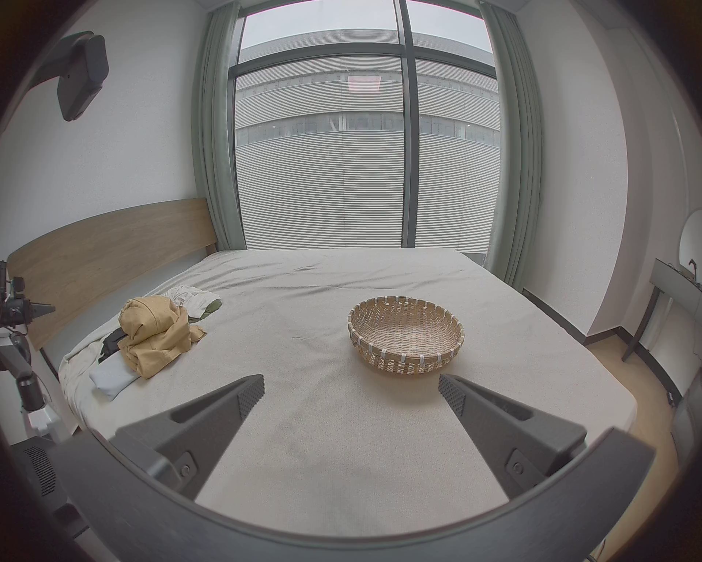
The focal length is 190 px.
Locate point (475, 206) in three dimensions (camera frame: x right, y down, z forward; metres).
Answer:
(0.969, -0.579, 1.249)

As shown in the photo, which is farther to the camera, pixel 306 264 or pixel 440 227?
pixel 440 227

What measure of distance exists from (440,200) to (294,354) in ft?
4.55

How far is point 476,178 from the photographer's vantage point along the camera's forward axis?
1.17 metres

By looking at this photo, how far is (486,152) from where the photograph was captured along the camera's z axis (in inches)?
42.34

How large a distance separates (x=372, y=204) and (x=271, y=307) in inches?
44.12

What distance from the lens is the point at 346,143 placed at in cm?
123.7

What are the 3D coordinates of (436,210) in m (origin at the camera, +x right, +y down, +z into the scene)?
(0.642, -0.531, 1.293)

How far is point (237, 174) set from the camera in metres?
1.32

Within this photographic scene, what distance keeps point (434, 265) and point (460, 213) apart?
24.80 inches

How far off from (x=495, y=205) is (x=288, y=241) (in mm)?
1685

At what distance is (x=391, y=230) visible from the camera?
58.39 inches

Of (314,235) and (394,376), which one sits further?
(314,235)

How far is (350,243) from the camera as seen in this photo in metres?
1.52

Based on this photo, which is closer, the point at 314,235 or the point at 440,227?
the point at 440,227

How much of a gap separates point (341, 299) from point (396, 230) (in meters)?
1.00

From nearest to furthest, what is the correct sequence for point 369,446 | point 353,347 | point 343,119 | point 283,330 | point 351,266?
1. point 369,446
2. point 353,347
3. point 283,330
4. point 351,266
5. point 343,119

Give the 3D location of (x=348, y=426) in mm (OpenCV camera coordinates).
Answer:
(-3, 250, 280)

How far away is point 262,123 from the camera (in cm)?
116.5

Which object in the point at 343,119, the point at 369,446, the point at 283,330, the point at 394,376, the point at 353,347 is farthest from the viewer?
the point at 343,119

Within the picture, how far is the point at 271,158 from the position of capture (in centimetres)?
128.0

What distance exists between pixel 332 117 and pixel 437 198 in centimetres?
100.7

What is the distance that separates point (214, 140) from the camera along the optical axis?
1027mm
